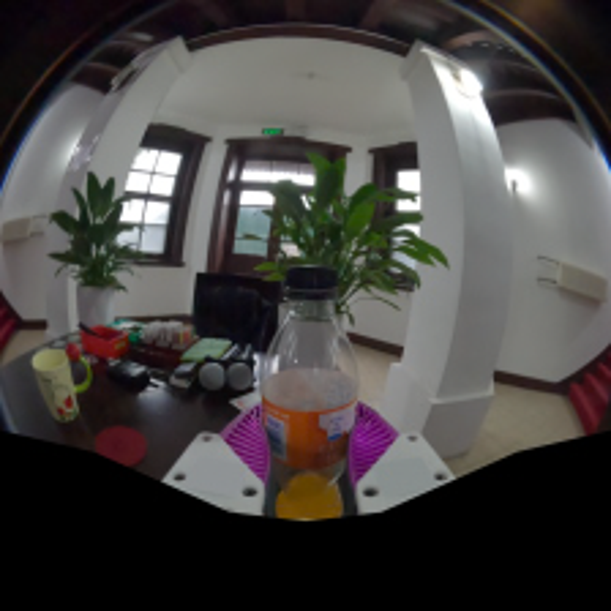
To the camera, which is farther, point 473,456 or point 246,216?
point 246,216

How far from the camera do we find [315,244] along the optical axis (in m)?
0.580

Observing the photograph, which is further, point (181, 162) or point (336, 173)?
point (181, 162)

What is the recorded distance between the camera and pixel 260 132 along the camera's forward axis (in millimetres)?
3001

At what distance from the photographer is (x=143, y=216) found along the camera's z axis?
2.703 metres

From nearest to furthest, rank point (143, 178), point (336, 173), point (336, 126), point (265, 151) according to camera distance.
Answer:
point (336, 173), point (143, 178), point (336, 126), point (265, 151)

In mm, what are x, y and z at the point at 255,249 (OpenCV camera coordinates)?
(-806, -846, 3574)

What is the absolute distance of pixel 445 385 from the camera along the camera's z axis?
3.122 ft

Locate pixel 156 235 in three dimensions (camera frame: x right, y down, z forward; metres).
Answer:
(-2.271, -1.032, 2.974)

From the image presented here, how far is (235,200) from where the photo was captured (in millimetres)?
3400

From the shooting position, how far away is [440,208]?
3.340ft

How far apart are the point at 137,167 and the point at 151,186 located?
43.5 cm

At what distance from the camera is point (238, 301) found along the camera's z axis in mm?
969

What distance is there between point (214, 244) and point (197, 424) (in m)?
3.236

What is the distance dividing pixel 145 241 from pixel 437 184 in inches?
140.40

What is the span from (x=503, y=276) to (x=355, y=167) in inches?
117.22

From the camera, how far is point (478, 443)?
111.4cm
